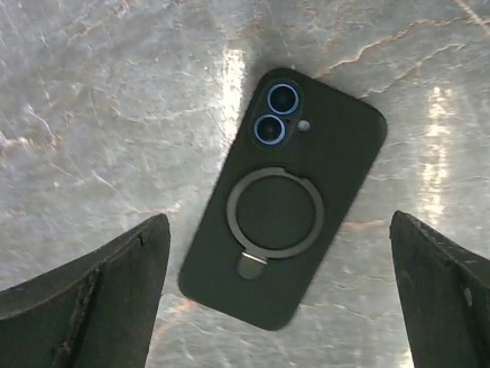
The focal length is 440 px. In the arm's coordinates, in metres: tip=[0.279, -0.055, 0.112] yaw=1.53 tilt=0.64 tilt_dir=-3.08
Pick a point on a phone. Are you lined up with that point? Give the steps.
Phone: at (307, 143)
Spot straight below the gripper: (295, 159)
Error right in the image ≈ 0.007 m
Error up in the image ≈ 0.009 m
Image right, in the arm's axes = (cos(yaw), sin(yaw)) = (cos(1.53), sin(1.53)) = (0.041, 0.999)
Image up, in the arm's axes = (-sin(yaw), cos(yaw)) = (-0.999, 0.041)
Move = error right · image right + error up · image up = 0.007 · (0.041, 0.999) + 0.009 · (-0.999, 0.041) = (-0.009, 0.007) m
Goal = tip + move = (0.279, -0.055) + (-0.009, 0.007) = (0.270, -0.048) m
Length of the move = √((-0.009)² + 0.007²) = 0.011 m
Lined up (within 0.02 m)? 0.011 < 0.02, so yes
